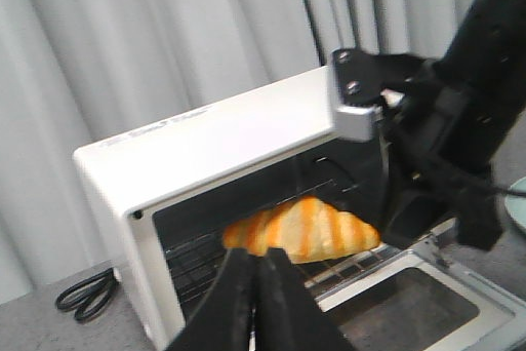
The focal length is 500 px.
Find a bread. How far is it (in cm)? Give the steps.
Pixel: (307, 227)
Edge pixels: (223, 241), (361, 221)
Apparent span = √((361 - 223)² + (241 - 221)²) = 139 px
Physical span ≈ 14.3 cm
Depth = focal length × physical span / apparent span = 500 × 14.3 / 139 = 51.4 cm
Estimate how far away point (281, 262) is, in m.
0.102
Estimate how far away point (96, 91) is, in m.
0.699
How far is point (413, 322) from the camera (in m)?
0.495
